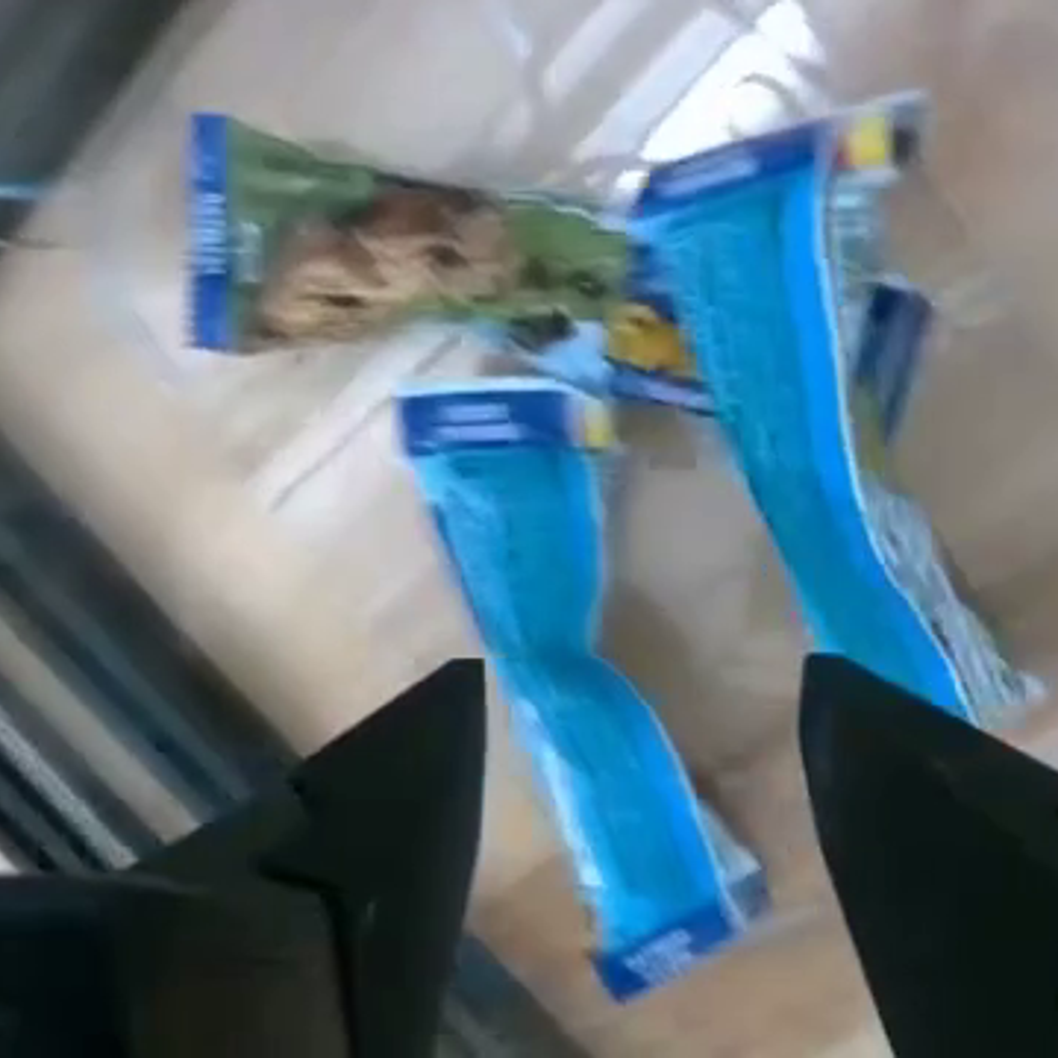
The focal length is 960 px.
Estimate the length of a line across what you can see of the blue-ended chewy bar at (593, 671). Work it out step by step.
Real size ≈ 12.2 cm
Opposite edges: (486, 380), (700, 959)
Apparent size = √((700 - 486)² + (959 - 380)²) = 617 px
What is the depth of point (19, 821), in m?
0.241
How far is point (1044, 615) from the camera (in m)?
0.186
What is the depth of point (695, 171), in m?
0.147
